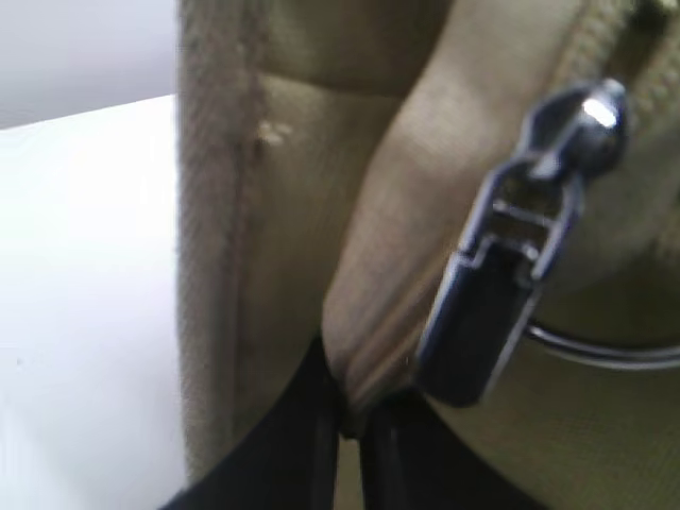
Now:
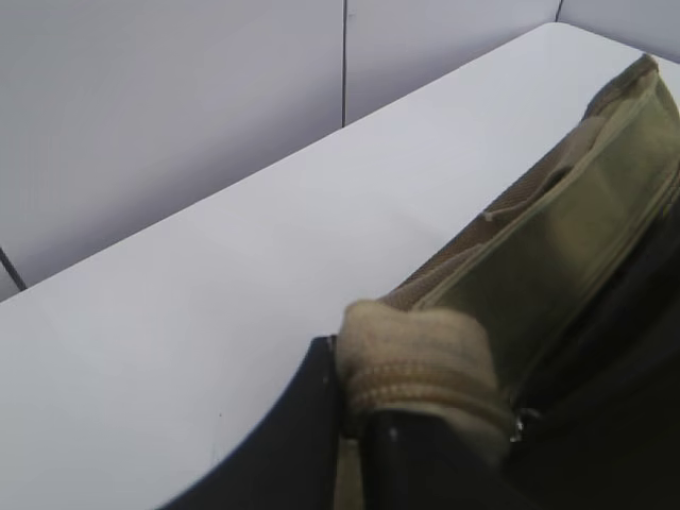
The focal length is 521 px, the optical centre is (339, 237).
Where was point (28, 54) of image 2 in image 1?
out of view
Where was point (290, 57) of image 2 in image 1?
out of view
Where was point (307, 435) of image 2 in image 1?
on the gripper
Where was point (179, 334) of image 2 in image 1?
out of view
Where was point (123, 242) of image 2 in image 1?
out of view
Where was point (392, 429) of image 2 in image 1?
on the gripper
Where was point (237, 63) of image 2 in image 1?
out of view
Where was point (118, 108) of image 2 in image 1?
out of view
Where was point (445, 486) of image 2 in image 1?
on the gripper
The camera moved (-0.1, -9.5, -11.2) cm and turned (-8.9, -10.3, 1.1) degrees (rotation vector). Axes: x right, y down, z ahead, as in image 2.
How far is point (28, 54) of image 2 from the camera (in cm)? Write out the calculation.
In image 1: out of view, so can't triangulate
Depth by eye ≈ 33.0 cm
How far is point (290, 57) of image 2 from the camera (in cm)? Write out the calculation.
In image 1: out of view, so can't triangulate
Depth by eye ≈ 48.7 cm
